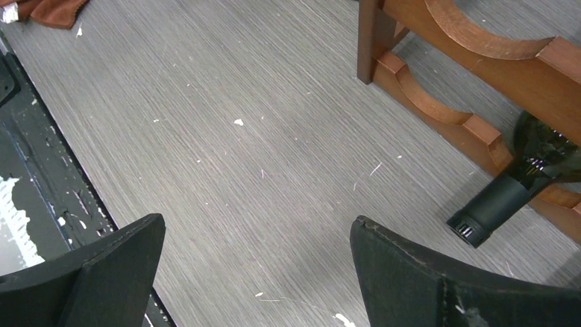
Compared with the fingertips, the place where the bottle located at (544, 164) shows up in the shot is higher.
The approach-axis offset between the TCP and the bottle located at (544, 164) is 7.7 cm.
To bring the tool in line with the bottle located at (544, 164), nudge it right.
